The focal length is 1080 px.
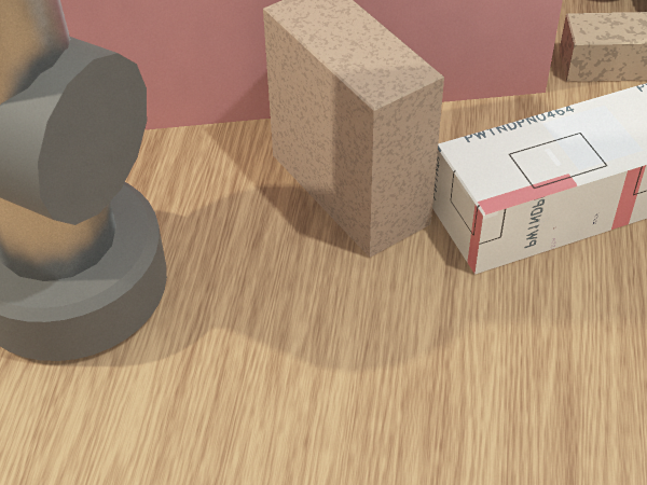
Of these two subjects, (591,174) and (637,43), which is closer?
(591,174)

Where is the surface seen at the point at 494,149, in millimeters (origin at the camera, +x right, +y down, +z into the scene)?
(76, -41, 478)

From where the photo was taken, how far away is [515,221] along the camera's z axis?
465mm

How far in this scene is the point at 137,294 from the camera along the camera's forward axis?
44.7 centimetres

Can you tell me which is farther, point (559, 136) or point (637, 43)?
point (637, 43)

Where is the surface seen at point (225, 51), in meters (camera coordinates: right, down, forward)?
(-0.047, -0.092, 0.518)

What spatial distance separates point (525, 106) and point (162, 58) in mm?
187

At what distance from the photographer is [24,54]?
35.7 cm

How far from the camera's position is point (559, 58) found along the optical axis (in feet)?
1.909

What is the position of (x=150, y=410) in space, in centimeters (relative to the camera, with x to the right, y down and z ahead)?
(-7.1, 6.8, 43.8)

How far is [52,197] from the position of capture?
378 mm

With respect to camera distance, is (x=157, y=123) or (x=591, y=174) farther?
(x=157, y=123)

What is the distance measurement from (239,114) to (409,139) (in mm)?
129

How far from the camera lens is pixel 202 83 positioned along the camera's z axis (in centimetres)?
53.1

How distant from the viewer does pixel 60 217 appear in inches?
15.27

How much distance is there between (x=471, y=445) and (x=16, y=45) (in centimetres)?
22.7

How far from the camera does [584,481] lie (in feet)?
1.358

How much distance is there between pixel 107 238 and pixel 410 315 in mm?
134

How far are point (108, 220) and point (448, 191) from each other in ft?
0.495

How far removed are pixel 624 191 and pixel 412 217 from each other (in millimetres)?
95

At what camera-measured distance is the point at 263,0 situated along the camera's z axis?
1.636 ft
